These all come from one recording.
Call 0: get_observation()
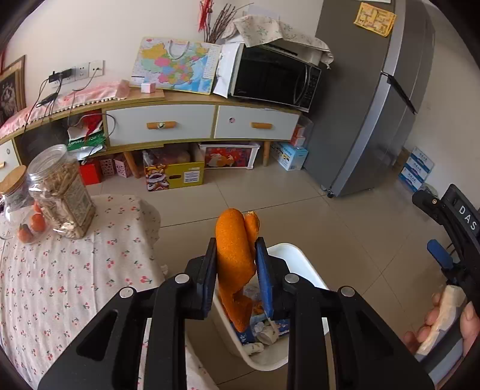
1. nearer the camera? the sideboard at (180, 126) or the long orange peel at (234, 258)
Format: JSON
{"estimate": "long orange peel"}
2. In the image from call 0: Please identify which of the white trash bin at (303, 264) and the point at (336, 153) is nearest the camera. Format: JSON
{"estimate": "white trash bin at (303, 264)"}
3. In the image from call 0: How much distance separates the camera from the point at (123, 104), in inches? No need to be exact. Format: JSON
{"estimate_in": 22}
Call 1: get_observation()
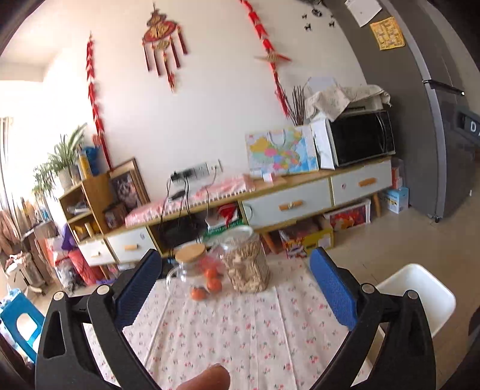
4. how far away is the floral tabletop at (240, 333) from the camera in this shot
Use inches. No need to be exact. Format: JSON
{"estimate_in": 12}
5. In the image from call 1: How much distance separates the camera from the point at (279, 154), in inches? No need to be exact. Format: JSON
{"estimate_in": 42}
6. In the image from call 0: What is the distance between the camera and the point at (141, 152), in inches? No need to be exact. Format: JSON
{"estimate_in": 31}
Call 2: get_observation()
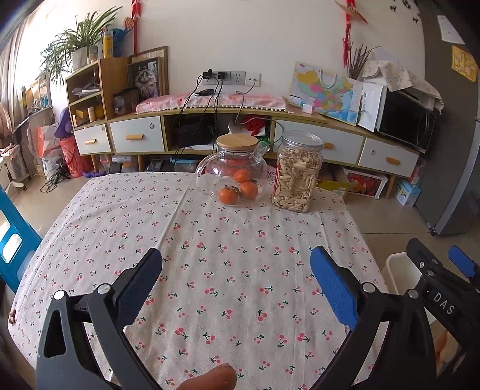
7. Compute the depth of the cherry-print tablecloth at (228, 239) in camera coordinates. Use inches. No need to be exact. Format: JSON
{"estimate_in": 13}
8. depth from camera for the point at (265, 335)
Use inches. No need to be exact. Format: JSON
{"estimate_in": 7}
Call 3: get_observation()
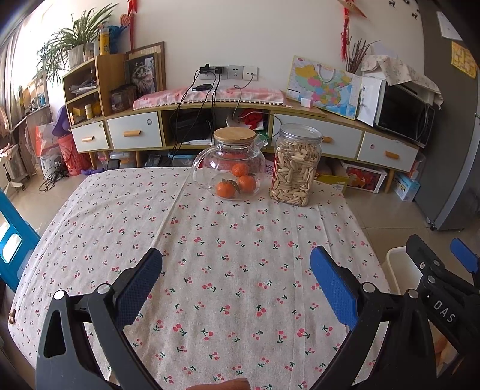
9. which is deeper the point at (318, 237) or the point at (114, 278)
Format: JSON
{"estimate": "point at (318, 237)"}
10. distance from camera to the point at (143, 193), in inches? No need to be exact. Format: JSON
{"estimate_in": 15}
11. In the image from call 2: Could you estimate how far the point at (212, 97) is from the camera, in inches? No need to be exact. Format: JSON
{"estimate_in": 31}
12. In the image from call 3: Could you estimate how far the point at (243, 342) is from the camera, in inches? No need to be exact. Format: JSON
{"estimate_in": 7}
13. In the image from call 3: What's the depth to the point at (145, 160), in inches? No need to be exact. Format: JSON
{"estimate_in": 40}
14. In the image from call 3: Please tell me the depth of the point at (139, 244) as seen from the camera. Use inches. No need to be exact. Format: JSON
{"estimate_in": 11}
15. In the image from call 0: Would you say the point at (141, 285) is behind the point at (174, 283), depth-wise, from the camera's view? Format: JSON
{"estimate": true}
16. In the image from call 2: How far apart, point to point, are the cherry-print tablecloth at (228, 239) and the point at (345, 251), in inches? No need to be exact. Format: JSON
{"estimate_in": 9}
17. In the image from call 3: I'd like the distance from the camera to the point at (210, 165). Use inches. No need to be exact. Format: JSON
{"estimate_in": 14}
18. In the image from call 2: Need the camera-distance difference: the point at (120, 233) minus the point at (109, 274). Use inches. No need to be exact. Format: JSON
{"estimate_in": 3}
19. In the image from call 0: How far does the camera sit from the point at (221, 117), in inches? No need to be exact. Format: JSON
{"estimate_in": 31}
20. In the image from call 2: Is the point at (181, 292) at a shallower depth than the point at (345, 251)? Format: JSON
{"estimate": true}
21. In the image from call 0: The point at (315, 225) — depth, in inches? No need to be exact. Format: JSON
{"estimate_in": 34}
